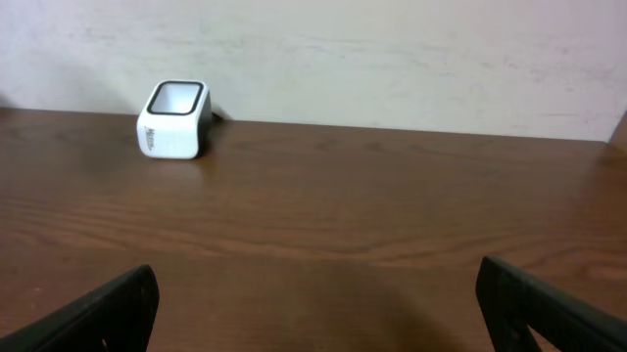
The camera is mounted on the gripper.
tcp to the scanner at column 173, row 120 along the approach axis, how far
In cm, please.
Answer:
37.1
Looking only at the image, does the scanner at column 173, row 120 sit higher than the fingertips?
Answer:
yes
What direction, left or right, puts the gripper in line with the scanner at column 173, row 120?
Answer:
left
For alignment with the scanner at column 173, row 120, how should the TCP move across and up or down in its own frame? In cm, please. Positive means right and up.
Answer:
-19.8, -4.6
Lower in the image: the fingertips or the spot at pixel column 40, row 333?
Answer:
the spot at pixel column 40, row 333
